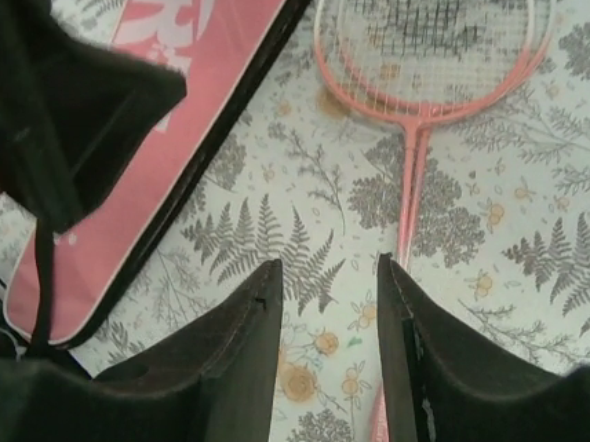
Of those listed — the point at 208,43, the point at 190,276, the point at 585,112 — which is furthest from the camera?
the point at 208,43

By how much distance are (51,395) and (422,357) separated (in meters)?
0.058

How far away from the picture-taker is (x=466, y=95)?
463mm

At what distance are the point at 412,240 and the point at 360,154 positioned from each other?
93mm

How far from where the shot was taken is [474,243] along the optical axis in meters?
0.430

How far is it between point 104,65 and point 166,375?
0.138m

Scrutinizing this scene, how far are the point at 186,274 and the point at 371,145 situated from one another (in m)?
0.203

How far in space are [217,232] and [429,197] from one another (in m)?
0.193

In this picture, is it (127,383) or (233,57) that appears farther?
(233,57)

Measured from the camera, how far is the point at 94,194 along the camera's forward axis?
20.3cm

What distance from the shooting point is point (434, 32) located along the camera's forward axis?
19.11 inches

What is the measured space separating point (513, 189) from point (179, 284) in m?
0.302

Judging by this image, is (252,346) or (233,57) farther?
(233,57)

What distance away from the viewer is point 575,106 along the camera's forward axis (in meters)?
0.434

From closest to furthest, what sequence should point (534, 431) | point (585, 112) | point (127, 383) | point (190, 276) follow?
point (534, 431), point (127, 383), point (585, 112), point (190, 276)

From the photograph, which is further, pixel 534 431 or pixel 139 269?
pixel 139 269

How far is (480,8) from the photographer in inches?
18.80

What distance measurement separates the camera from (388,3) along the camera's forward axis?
508 millimetres

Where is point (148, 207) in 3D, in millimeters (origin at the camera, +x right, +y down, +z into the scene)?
(-135, -13, 512)

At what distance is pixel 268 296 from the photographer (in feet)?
0.385

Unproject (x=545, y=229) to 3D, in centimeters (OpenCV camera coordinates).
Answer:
(19.9, 0.7, 41.6)

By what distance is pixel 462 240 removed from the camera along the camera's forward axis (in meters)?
0.434

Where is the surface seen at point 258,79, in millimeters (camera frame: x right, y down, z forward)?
(-35, -138, 527)
